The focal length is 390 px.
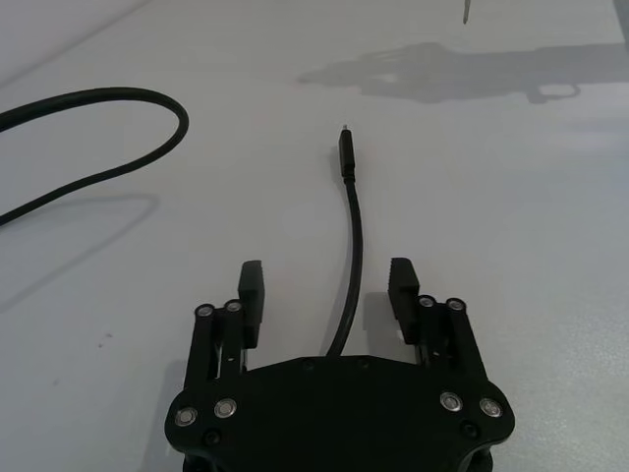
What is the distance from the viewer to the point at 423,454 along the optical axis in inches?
3.53

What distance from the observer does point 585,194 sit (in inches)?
8.41

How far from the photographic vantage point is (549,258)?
188 millimetres

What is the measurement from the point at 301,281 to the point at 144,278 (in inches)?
3.14

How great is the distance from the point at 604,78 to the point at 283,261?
0.29 metres

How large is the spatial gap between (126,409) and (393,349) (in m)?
0.11

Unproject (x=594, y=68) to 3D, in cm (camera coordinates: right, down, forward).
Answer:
(22.1, -13.3, 30.1)

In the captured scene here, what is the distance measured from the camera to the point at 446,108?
279mm

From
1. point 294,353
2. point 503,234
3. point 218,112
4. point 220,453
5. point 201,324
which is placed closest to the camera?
point 220,453

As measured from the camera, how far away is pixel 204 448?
0.303 ft

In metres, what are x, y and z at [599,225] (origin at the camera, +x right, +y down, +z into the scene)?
(0.148, -0.006, 0.199)

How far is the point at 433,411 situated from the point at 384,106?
0.24 m

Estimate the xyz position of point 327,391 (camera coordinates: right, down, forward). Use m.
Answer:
(0.004, 0.042, 0.106)

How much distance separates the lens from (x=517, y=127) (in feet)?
0.85

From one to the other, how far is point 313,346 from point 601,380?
11.5 cm

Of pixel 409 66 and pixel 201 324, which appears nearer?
pixel 201 324

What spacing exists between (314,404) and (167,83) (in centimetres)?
32.3

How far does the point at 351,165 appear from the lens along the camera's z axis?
228mm

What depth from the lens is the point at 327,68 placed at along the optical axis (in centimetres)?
33.4

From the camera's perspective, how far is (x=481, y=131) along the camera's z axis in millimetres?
259

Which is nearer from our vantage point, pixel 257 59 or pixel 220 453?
pixel 220 453

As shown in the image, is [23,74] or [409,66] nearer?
[409,66]

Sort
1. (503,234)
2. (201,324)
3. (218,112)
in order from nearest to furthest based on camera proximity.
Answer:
(201,324)
(503,234)
(218,112)
